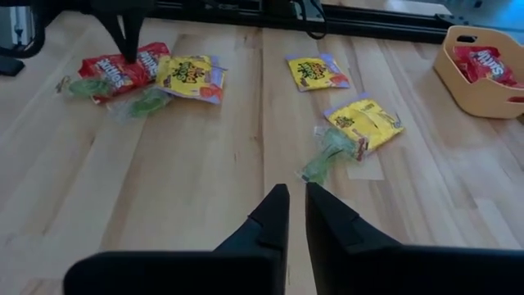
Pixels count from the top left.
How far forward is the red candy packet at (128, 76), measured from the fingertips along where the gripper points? 249mm
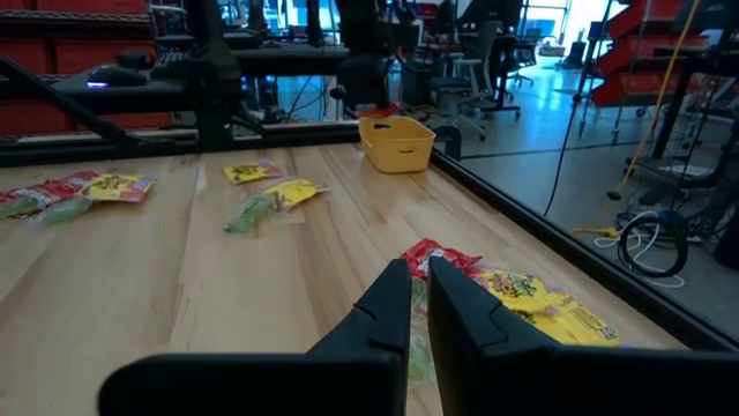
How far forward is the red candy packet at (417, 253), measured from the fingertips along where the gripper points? 251mm
